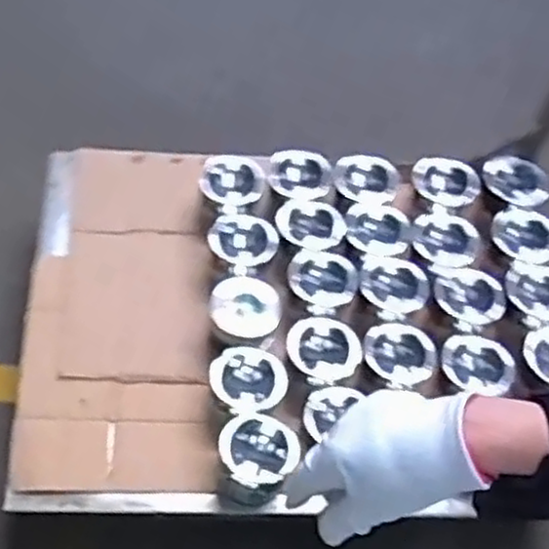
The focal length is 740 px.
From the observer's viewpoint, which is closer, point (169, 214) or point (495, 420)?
point (495, 420)

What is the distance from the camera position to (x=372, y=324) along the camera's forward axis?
1.328 m

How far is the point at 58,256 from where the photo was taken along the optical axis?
4.438ft

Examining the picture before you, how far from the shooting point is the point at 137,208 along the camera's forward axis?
140.7 cm

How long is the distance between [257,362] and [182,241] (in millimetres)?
315

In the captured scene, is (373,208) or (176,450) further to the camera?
(373,208)

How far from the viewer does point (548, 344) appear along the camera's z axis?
1.298 meters

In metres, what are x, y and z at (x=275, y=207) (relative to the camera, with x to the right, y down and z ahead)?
(0.001, -0.125, 1.400)

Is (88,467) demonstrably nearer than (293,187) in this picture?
Yes

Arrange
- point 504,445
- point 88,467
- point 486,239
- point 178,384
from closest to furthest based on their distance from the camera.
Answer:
point 504,445 < point 88,467 < point 178,384 < point 486,239

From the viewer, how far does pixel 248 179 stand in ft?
4.706

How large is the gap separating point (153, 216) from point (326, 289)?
35.4 centimetres

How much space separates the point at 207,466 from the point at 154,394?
155mm

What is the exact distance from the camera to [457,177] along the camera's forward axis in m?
1.481

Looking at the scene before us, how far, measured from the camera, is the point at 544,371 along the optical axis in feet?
4.262

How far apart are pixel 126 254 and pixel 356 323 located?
17.38 inches

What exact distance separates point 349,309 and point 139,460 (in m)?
0.445

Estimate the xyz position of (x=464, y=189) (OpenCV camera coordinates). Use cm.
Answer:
(36.0, -16.0, 145.6)

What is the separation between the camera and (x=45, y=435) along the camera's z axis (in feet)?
3.778

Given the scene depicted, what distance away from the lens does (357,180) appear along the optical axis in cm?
146.7

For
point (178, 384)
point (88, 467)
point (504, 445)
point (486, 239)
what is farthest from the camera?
point (486, 239)

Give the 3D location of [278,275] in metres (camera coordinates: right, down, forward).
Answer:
(0.007, 0.002, 1.369)

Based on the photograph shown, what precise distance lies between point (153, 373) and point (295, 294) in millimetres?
284
